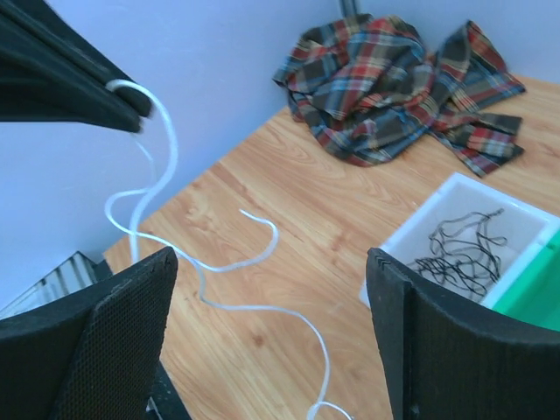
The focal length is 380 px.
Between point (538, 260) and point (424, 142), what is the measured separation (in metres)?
0.286

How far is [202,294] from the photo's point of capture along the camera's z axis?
545 mm

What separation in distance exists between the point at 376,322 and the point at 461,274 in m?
0.352

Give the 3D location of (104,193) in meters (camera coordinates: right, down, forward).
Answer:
(-0.314, -0.029, 0.676)

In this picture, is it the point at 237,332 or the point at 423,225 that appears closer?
the point at 423,225

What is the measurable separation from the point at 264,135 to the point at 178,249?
0.907ft

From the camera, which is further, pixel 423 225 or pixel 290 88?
pixel 290 88

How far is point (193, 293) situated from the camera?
0.555m

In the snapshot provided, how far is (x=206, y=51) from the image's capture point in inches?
25.96

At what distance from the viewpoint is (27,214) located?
0.615 meters

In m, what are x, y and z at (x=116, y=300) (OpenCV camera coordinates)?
(-0.041, 0.023, 0.095)

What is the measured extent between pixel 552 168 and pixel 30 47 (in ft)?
1.862

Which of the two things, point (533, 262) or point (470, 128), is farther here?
point (470, 128)

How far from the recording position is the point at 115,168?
665mm

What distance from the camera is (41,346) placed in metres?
0.067

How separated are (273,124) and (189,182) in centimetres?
20.5

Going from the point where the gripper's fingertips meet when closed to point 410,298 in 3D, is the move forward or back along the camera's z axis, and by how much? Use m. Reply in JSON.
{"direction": "back", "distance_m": 0.054}

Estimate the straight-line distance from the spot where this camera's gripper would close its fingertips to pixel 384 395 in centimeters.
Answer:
31.7

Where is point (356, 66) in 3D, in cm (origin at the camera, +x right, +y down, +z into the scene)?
(13.3, -24.7, 64.5)

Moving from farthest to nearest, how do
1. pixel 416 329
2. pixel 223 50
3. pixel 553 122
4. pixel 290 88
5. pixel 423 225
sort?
pixel 290 88, pixel 223 50, pixel 553 122, pixel 423 225, pixel 416 329

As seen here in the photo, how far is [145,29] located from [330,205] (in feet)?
1.299

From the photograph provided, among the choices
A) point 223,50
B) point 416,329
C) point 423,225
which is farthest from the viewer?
point 223,50

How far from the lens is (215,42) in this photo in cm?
66.1

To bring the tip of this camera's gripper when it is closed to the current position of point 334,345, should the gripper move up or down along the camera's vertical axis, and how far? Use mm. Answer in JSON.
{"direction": "down", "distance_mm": 139}

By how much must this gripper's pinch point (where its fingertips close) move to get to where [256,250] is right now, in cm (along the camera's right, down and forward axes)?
(-3.1, 4.2, 41.5)

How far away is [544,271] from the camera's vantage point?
0.351 m

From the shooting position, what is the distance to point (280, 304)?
1.626 ft
